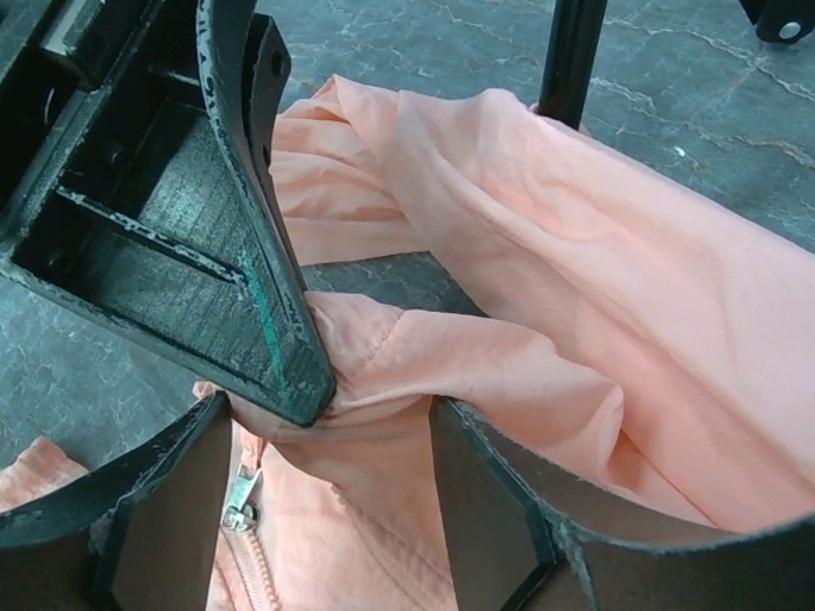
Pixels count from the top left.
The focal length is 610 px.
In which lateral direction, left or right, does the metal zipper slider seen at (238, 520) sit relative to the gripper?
left

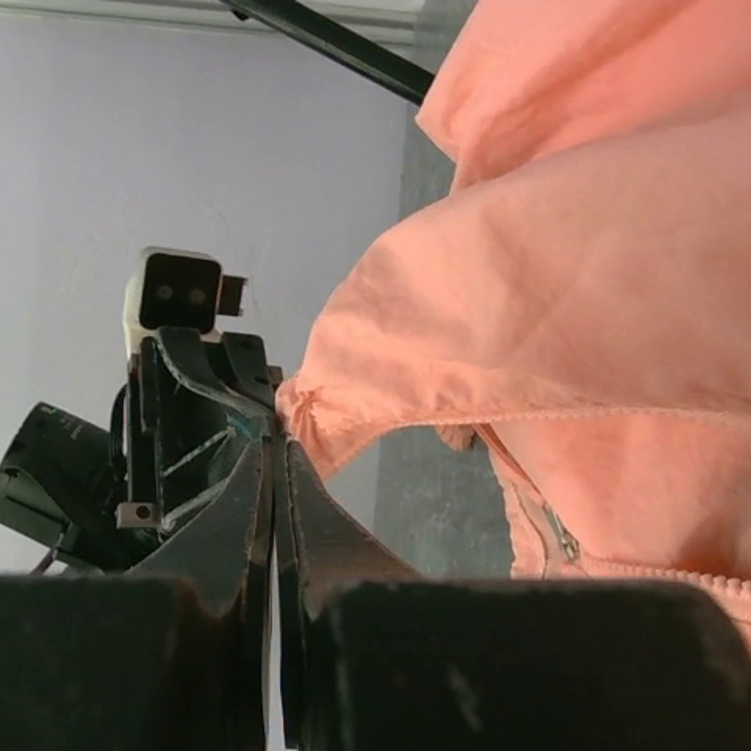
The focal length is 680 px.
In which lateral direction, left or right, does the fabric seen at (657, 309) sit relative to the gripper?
right

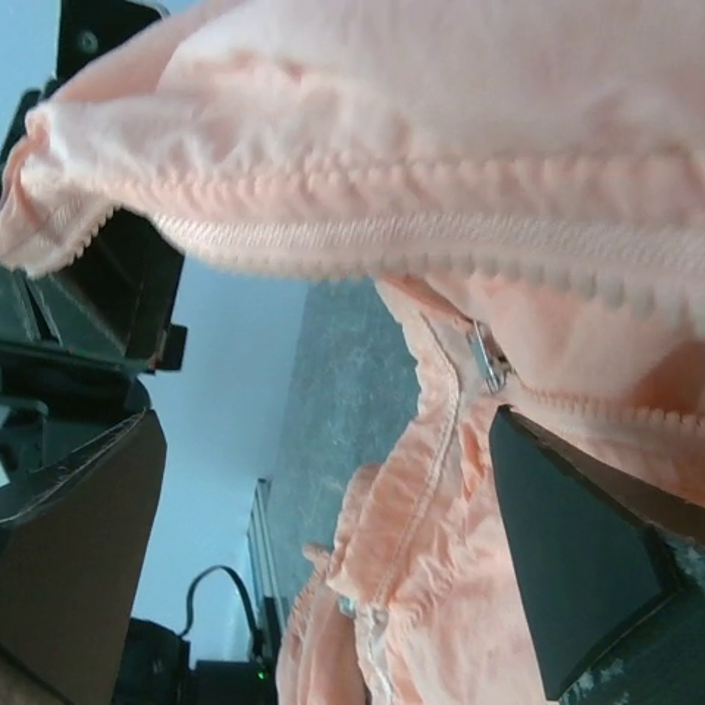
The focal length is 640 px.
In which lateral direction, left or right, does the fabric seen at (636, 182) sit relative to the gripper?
right

